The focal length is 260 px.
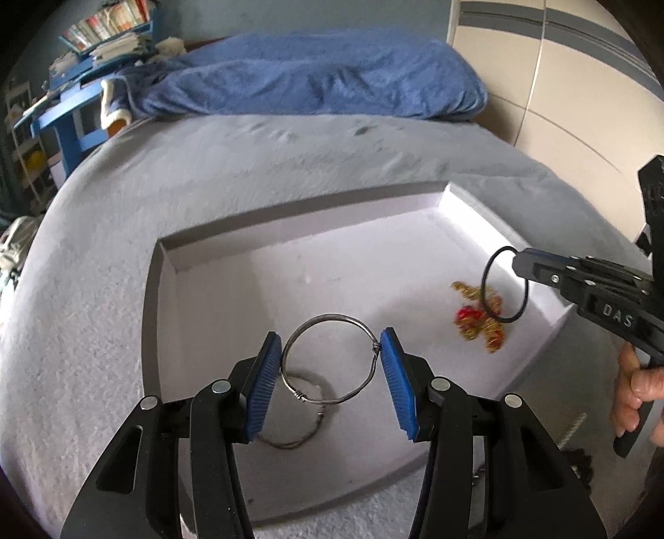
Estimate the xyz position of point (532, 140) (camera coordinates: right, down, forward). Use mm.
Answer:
(1096, -732, 927)

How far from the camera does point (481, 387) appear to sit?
13.4cm

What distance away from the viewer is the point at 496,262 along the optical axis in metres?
0.217

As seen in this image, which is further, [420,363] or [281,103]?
[281,103]

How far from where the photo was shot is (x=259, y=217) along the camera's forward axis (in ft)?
0.617

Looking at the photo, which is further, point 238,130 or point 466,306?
point 238,130

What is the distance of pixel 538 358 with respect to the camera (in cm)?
14.6

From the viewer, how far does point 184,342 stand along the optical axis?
0.465 feet

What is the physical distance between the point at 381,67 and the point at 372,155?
2.061 feet

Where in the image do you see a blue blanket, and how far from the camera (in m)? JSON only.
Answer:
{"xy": [316, 79], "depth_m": 0.626}

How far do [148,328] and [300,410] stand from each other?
96 mm

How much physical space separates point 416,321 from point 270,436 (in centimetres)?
11.8

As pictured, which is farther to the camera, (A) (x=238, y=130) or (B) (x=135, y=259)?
(A) (x=238, y=130)

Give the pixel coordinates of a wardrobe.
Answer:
(560,83)

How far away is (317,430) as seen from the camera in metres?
0.116

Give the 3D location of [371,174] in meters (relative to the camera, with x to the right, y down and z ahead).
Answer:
(0.053, -0.136, 0.329)

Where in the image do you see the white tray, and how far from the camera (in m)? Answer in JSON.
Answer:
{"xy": [291, 232], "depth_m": 0.209}

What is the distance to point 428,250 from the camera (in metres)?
0.218

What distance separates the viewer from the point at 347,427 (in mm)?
118

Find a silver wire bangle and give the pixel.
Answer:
[328, 328]

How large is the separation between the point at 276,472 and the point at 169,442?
0.069 meters
